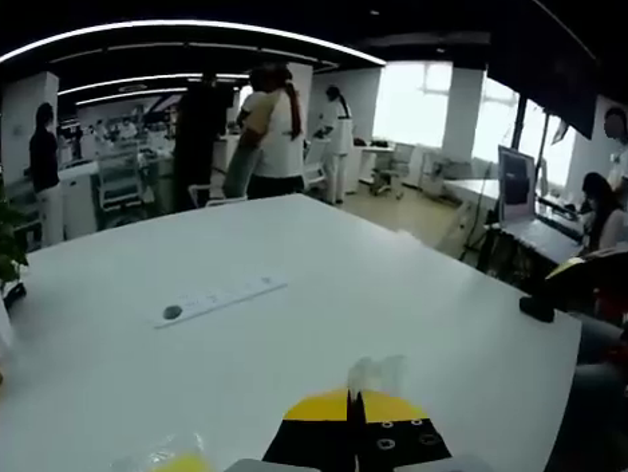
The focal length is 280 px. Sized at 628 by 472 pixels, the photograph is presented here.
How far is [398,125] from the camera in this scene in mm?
5266

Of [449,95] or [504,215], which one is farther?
[449,95]

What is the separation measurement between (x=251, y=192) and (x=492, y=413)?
2.00 m

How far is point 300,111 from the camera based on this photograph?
1.96 metres

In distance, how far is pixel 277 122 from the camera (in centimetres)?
185.2

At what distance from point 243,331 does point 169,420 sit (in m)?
0.20

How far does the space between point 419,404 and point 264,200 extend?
100.5cm

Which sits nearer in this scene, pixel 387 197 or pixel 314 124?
pixel 387 197

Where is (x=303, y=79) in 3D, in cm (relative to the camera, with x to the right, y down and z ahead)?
(-35.1, -363.2, 591.0)

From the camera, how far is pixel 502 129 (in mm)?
3700

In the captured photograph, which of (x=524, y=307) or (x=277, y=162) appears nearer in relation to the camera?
(x=524, y=307)

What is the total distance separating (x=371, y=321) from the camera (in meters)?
0.49

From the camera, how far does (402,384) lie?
1.159 ft

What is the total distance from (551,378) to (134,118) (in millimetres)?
7132

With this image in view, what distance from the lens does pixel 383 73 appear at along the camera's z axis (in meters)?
5.25

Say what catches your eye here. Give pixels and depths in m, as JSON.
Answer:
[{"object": "white table", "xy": [320, 325], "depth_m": 0.476}, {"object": "white power strip", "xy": [220, 298], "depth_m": 0.533}]

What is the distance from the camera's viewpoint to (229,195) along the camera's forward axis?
210.3 centimetres

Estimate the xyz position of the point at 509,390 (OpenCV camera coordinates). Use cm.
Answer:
(29.8, 23.9, 31.3)
